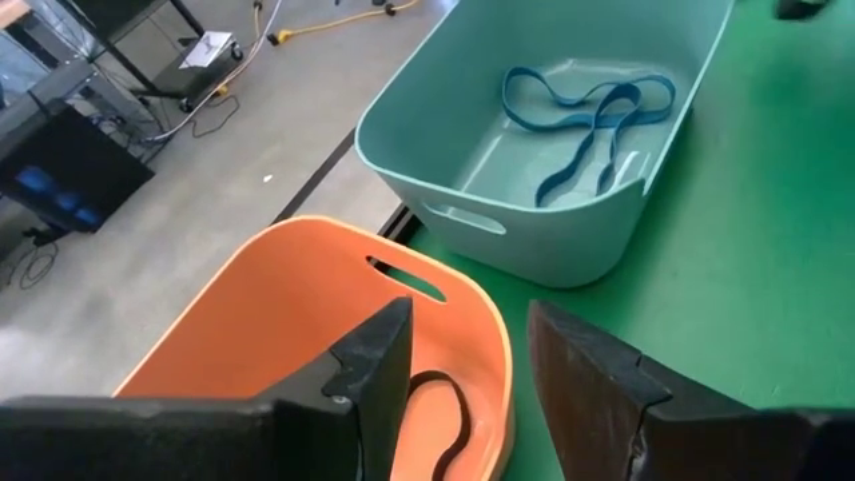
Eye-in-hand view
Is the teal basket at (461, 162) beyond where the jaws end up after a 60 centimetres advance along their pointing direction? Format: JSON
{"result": false}
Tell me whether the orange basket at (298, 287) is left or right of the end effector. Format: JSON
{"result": "left"}
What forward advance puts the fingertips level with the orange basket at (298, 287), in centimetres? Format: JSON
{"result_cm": 16.9}
